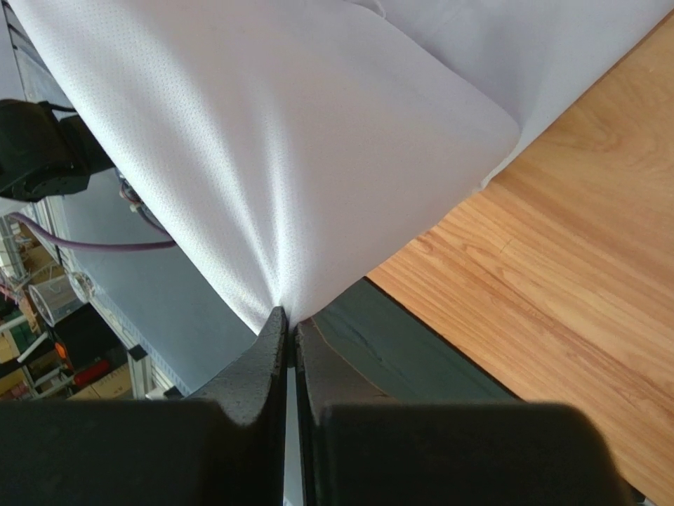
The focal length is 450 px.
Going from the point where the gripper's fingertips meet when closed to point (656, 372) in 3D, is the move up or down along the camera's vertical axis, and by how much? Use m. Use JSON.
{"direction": "down", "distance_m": 0.044}

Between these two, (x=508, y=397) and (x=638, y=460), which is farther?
(x=638, y=460)

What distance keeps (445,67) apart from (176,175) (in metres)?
0.154

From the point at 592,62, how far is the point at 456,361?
8.02 inches

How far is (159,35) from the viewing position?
152 millimetres

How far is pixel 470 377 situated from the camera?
0.324m

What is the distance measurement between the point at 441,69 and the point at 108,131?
146 millimetres

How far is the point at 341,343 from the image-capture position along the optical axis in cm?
39.9

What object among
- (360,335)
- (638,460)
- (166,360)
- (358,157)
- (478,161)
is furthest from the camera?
(166,360)

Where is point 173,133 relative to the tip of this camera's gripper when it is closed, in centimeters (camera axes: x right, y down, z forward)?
(-4.1, -5.7, 0.0)

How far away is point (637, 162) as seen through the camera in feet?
0.683

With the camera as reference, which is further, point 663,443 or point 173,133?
point 663,443

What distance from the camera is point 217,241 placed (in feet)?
0.476

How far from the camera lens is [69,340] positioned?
3828 mm

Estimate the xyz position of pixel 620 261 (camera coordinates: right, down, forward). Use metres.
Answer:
(0.136, 0.004, 0.230)

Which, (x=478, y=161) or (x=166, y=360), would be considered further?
(x=166, y=360)

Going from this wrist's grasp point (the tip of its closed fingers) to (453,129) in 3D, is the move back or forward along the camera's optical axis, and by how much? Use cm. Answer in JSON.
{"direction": "forward", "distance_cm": 3.6}

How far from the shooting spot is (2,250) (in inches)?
48.21

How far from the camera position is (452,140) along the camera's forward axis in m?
0.182

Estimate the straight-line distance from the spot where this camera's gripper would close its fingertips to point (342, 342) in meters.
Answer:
0.257

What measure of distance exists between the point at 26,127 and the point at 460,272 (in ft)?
1.272

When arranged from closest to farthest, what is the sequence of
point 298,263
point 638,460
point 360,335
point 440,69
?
point 298,263, point 440,69, point 638,460, point 360,335

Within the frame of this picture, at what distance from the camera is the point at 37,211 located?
92.2 cm

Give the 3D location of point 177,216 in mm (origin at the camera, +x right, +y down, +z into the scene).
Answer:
(-53, -12, 147)

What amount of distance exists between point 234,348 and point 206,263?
0.441 meters

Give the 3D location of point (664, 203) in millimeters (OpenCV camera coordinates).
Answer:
(142, -22, 209)
